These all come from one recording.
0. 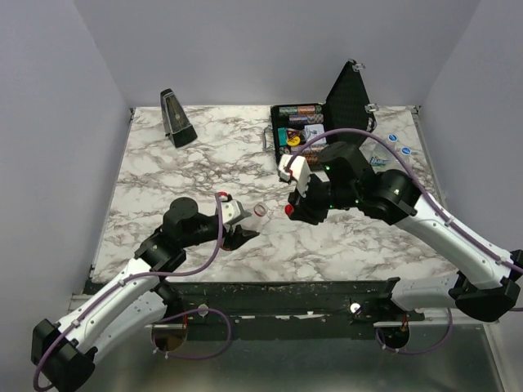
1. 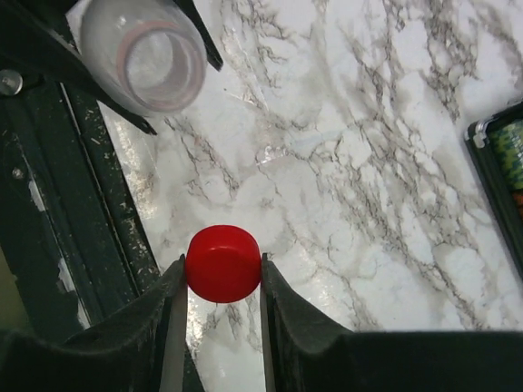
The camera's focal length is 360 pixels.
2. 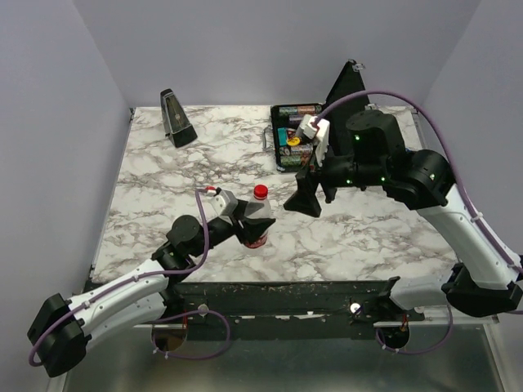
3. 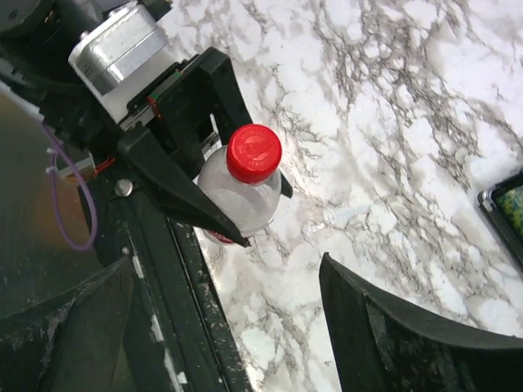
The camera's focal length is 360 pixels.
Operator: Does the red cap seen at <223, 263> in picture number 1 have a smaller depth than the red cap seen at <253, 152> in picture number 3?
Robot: yep
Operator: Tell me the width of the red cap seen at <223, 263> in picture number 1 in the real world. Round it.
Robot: about 3 centimeters
